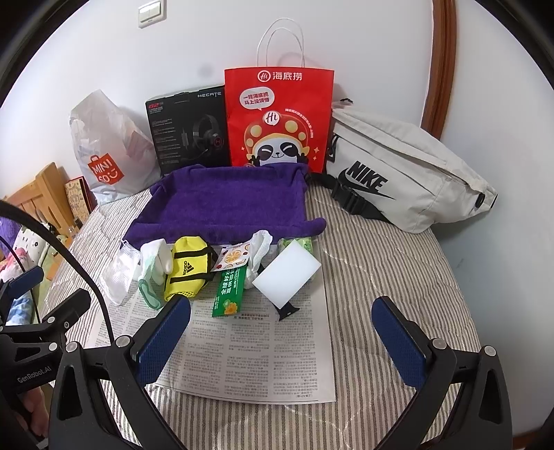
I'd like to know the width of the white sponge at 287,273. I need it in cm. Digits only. 5
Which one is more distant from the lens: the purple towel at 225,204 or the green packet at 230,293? purple towel
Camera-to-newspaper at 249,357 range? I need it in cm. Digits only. 23
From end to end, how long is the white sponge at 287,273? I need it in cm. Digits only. 8
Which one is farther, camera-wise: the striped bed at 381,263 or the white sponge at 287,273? striped bed
